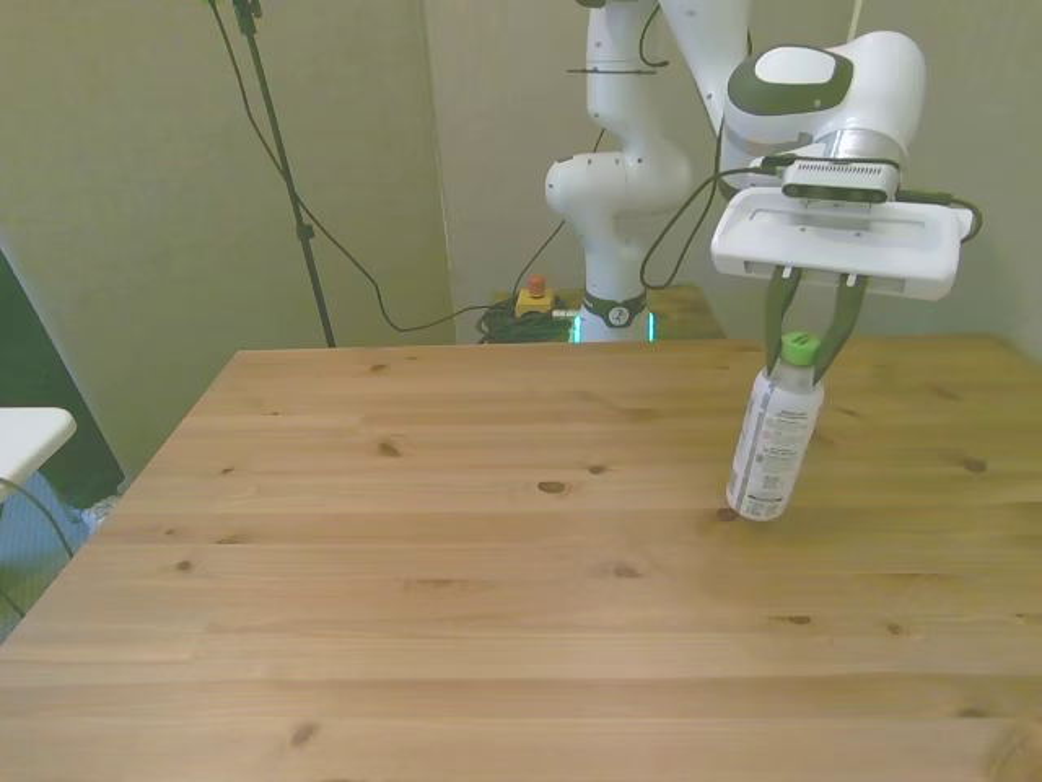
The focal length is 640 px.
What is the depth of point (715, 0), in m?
0.705
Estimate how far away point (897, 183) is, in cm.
55.1
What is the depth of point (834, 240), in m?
0.553
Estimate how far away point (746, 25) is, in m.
0.733
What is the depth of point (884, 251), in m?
0.530
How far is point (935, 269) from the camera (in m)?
0.508
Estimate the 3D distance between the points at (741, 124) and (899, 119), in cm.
13.3
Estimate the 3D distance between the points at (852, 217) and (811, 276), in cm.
5.8
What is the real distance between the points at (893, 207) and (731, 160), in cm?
17.9
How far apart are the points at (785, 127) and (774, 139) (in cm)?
1.5
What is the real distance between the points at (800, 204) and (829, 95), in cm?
9.8
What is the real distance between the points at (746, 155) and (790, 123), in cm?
5.8
